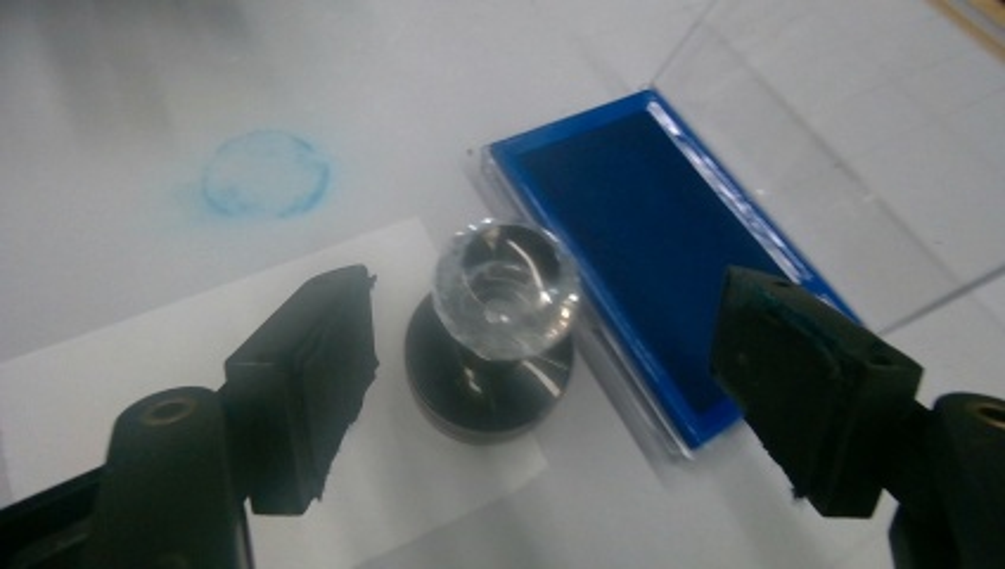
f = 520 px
If a hand at the photo's centre reaches for the round blue imprint, does it go right or left?
Left
If you kept only the pixel columns with index above width / 2, would the round blue imprint still be visible?
No
